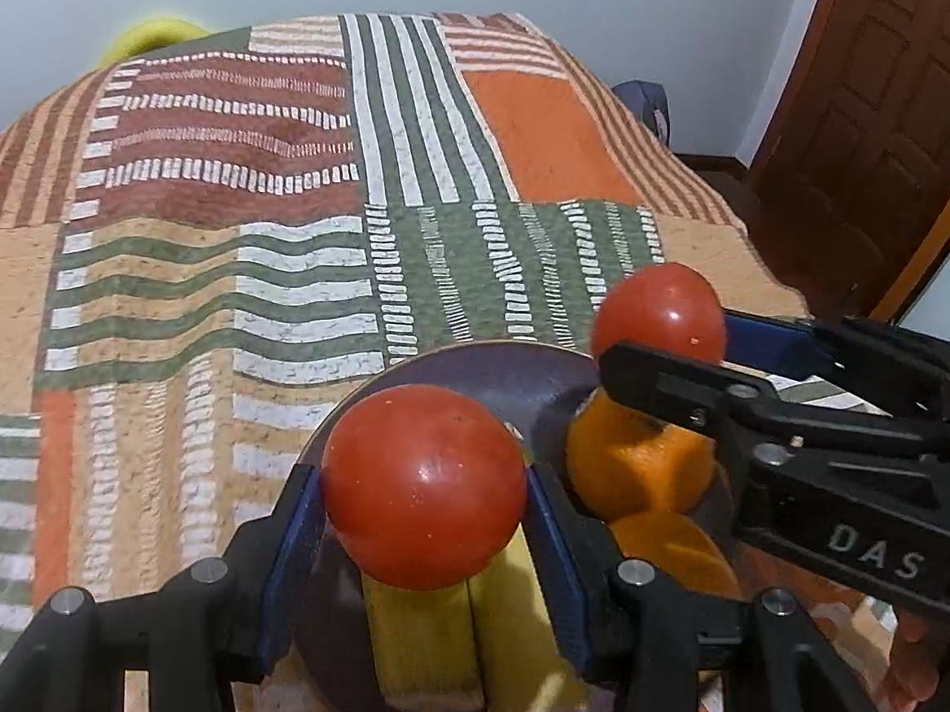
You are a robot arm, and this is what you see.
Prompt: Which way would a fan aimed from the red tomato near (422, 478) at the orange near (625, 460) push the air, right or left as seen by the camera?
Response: right

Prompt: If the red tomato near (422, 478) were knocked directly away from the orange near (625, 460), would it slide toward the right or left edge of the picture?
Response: left

